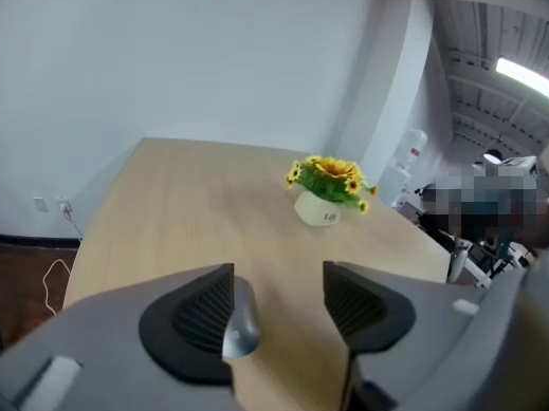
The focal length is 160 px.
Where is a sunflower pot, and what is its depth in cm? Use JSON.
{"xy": [316, 211], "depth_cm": 37.2}
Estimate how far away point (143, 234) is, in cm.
23.4
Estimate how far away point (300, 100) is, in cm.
89.2
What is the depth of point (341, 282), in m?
0.070
